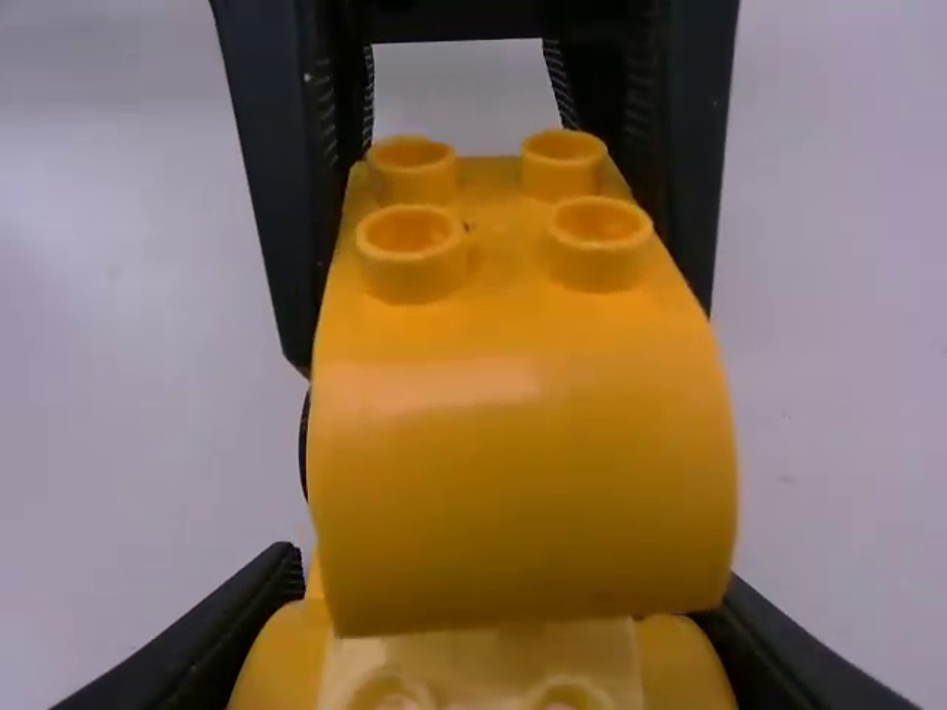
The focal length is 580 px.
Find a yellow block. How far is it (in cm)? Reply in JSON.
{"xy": [521, 450], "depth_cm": 4.6}
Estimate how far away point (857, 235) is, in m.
0.158
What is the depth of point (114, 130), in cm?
20.3
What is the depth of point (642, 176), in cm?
6.3
